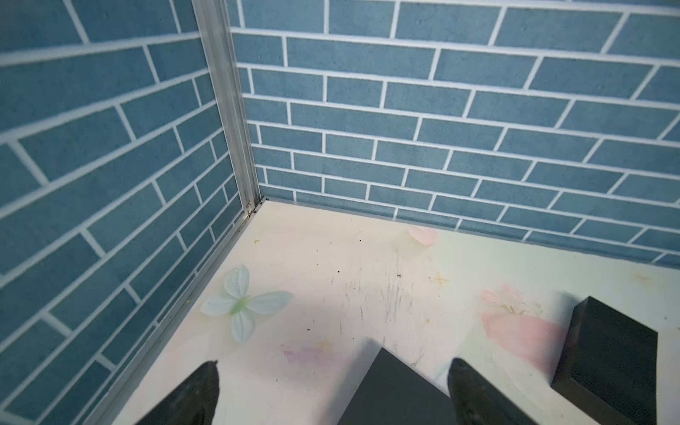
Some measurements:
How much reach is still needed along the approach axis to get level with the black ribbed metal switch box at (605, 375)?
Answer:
9.9 centimetres
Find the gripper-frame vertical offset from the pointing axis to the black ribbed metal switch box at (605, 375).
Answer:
down 15.4 centimetres
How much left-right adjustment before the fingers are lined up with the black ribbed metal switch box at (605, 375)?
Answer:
right 29.8 centimetres
